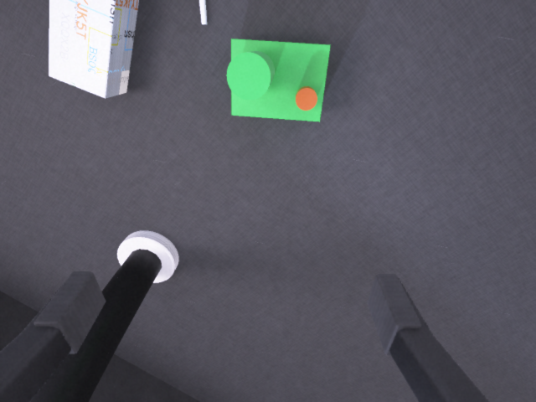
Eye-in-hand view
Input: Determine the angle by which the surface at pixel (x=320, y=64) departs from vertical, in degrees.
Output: 90 deg
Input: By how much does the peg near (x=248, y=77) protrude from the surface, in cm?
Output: 5.9 cm
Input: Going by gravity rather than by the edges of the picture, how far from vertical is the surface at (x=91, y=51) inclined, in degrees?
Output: 90 deg
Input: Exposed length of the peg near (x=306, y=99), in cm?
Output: 1.4 cm
